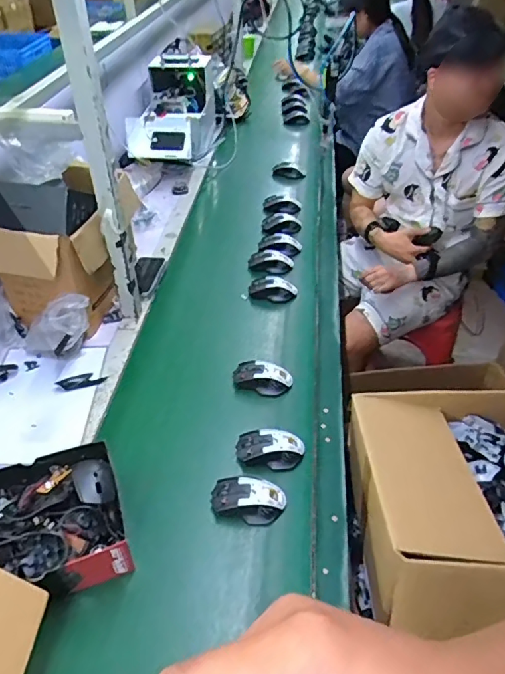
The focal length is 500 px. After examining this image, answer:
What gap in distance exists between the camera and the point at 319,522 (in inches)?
31.52

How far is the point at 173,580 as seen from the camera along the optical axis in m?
0.736

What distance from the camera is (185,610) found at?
0.711 m

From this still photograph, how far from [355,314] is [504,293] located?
0.460 m

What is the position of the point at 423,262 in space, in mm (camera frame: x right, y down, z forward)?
(484, -211, 1415)

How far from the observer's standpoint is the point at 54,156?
98.7cm

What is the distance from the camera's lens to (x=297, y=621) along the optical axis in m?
0.162

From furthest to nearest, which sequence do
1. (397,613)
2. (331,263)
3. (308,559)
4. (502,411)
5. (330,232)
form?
(330,232), (331,263), (502,411), (308,559), (397,613)

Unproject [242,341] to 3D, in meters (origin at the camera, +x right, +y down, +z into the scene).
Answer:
(-0.022, 0.012, 1.168)

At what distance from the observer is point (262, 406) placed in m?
0.984

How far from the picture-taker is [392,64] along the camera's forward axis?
2.374 m

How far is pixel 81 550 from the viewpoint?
69.8 cm

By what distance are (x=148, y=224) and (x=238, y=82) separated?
134.8 centimetres

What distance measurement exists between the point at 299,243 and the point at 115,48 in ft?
2.940

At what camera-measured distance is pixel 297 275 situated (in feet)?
4.256

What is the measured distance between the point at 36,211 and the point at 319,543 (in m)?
0.780

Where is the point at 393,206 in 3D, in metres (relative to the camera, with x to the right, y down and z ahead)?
(0.440, -0.409, 1.569)

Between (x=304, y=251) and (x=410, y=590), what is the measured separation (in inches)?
36.72

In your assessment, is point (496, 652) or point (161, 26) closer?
point (496, 652)

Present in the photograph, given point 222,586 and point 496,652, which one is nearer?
point 496,652

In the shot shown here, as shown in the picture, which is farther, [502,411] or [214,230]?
[214,230]

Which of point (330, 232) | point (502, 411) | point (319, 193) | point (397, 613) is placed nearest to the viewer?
point (397, 613)

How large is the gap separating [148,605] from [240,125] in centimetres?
187.1
